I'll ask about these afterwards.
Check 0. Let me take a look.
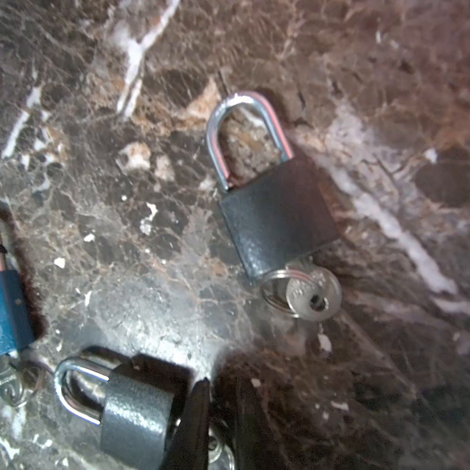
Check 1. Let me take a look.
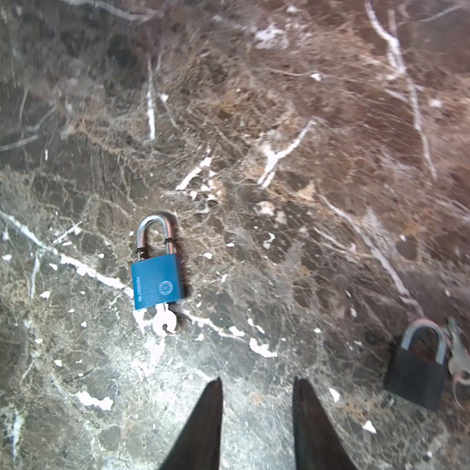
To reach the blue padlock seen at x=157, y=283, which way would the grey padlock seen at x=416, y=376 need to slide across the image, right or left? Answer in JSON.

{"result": "left"}

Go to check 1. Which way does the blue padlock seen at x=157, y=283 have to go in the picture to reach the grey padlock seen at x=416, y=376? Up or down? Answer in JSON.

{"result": "down"}

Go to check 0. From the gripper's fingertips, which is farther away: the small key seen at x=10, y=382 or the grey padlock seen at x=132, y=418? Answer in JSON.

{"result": "small key"}

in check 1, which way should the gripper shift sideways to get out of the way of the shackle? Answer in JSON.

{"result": "left"}

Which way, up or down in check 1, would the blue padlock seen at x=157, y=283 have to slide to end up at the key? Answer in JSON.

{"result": "down"}

